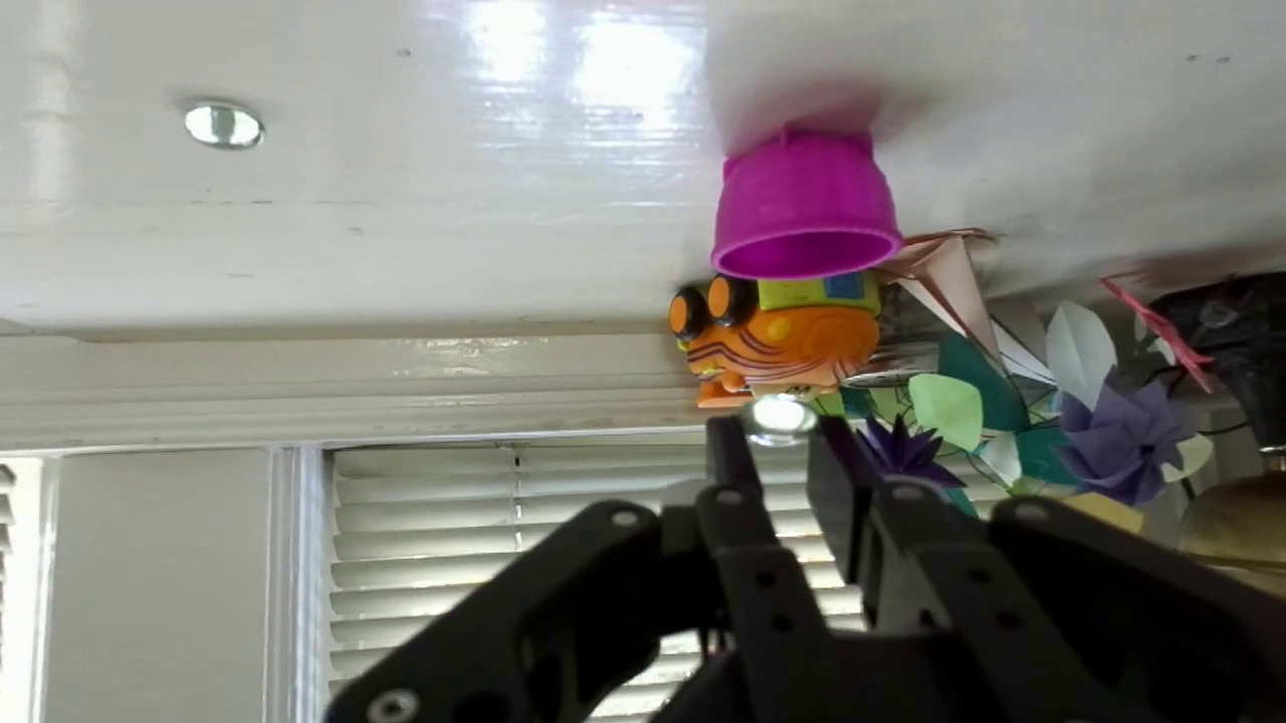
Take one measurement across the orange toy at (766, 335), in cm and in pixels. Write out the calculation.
Physical size ~ 11.6 cm
Edge pixels: (678, 348), (878, 320)
Size in the image = sqrt((878 - 678)**2 + (348 - 320)**2) = 202 px
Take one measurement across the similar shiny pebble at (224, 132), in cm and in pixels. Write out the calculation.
Physical size ~ 1.4 cm
Edge pixels: (223, 150), (226, 99)
Size in the image = sqrt((226 - 223)**2 + (150 - 99)**2) = 51 px
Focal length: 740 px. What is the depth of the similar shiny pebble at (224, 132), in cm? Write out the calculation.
Distance from the camera = focal length * physical size / size in the image = 740 * 1.4 / 51 = 20.3 cm
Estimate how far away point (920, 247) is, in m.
0.341
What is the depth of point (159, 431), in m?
0.469
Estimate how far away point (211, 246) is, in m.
0.302
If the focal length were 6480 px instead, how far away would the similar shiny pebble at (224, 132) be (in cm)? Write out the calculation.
Distance from the camera = focal length * physical size / size in the image = 6480 * 1.4 / 51 = 177.9 cm
